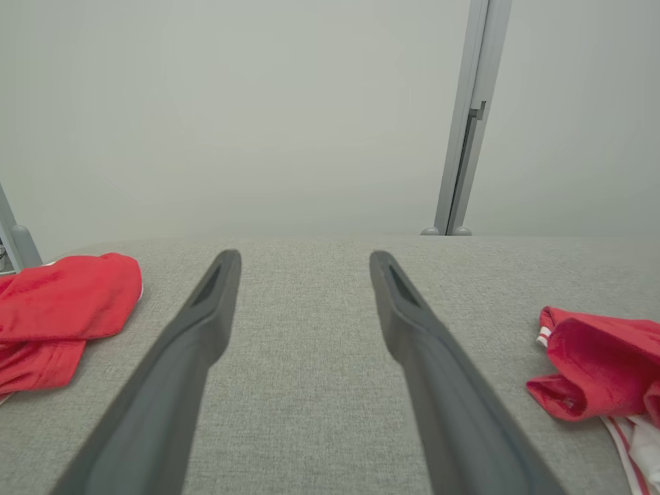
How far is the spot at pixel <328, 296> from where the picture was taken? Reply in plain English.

The spot at pixel <328, 296> sits 31.9 cm from the camera.

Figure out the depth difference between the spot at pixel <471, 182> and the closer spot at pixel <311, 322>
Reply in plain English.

Taking the spot at pixel <311, 322> as the reference, the spot at pixel <471, 182> is farther away by 42.1 cm.

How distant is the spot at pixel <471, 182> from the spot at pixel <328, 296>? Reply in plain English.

The segment joining the spot at pixel <328, 296> and the spot at pixel <471, 182> has a length of 52.1 cm.

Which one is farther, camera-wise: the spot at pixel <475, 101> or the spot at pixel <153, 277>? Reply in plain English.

Looking at the spot at pixel <475, 101> and the spot at pixel <153, 277>, the one further back is the spot at pixel <475, 101>.

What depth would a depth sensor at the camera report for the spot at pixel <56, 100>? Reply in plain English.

The spot at pixel <56, 100> sits 61.0 cm from the camera.

